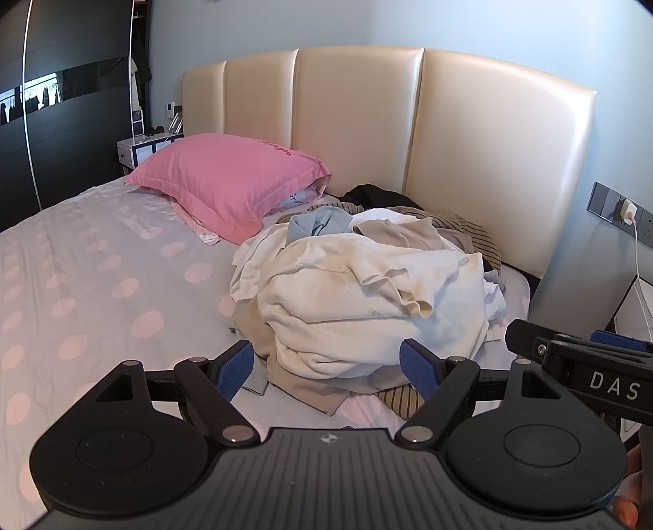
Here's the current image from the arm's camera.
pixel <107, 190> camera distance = 1.129 m
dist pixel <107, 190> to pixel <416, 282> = 1.438 m
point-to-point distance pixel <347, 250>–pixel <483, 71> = 0.606 m
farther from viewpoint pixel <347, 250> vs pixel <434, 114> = pixel <434, 114>
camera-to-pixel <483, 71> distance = 0.567 m
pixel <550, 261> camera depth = 0.734 m
